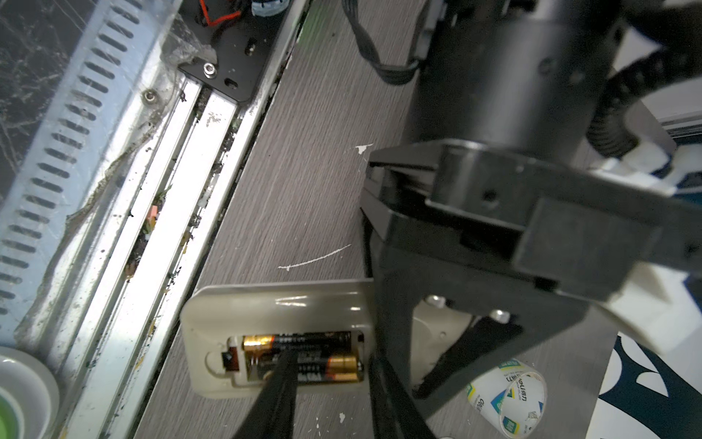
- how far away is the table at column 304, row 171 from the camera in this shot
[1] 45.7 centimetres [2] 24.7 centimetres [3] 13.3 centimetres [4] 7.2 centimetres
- [2]
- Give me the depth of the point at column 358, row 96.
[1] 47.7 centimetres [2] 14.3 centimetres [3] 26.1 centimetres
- [3]
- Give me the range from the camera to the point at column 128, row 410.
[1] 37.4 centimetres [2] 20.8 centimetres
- [2]
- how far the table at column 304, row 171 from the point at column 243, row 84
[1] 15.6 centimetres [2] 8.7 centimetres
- [2]
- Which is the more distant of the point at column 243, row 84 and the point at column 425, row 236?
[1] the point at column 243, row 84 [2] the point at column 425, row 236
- [1]
